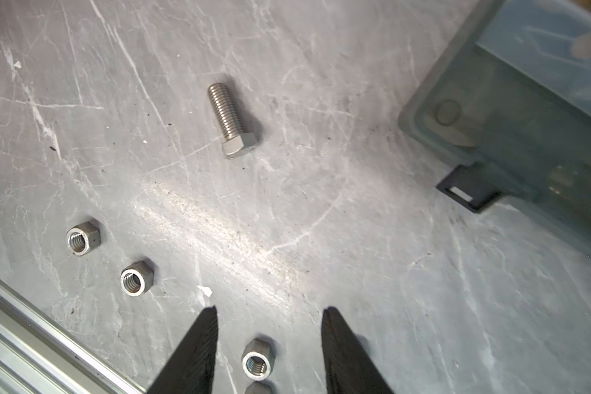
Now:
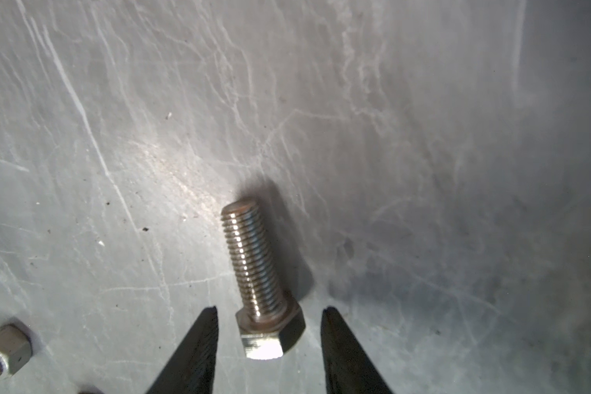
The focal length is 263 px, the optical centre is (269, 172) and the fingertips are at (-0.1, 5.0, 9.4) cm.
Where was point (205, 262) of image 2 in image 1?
[204, 135]
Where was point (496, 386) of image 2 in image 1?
[366, 162]
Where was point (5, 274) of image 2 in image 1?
[85, 183]
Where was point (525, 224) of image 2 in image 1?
[348, 65]
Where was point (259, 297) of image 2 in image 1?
[229, 125]
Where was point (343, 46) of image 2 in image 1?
[252, 4]
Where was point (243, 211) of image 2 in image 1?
[217, 85]
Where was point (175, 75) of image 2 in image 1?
[179, 35]
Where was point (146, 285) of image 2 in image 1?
[172, 161]
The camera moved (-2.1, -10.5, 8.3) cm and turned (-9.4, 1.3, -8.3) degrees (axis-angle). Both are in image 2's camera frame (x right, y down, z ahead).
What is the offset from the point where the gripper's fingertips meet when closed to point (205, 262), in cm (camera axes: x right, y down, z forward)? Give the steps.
Match in image 1: (204, 135)
Lens distortion: small
With the camera's turn undone = (204, 135) rotated by (9.4, -1.3, 8.3) degrees = (204, 79)
Disparity in y = 79 − 262 = -183 px
Pixels from centre = 79 − 172 = -93 px
Depth = (focal length × move down − pixels from centre × move ahead) ÷ disparity = (263 × (-10.5) − (-93) × 8.3) ÷ (-183) = (-2761.5 − (-771.9)) ÷ (-183) = -1989.6 ÷ (-183) = 10.9 cm
Right of the camera ≈ -2.6 cm
Down from the camera ≈ 3.5 cm
From the fingertips = (right, down, depth) − fingertips = (-2.6, 3.5, 10.9) − (-0.1, 5.0, 9.4) = (-2.5, -1.5, 1.5) cm
Between the fingers? no
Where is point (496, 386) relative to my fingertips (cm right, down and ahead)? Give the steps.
Match in image 1: (366, 162)
Lens distortion: small
With the camera's turn undone = (366, 162) rotated by (9.4, -1.3, 8.3) degrees = (364, 132)
Disparity in y = 132 − 386 = -254 px
Pixels from centre = 132 − 172 = -40 px
Depth = (focal length × move down − pixels from centre × move ahead) ÷ disparity = (263 × (-10.5) − (-40) × 8.3) ÷ (-254) = (-2761.5 − (-332)) ÷ (-254) = -2429.5 ÷ (-254) = 9.6 cm
Right of the camera ≈ 8.3 cm
Down from the camera ≈ 7.4 cm
From the fingertips = (right, down, depth) − fingertips = (8.3, 7.4, 9.6) − (-0.1, 5.0, 9.4) = (8.4, 2.4, 0.2) cm
Between the fingers? no
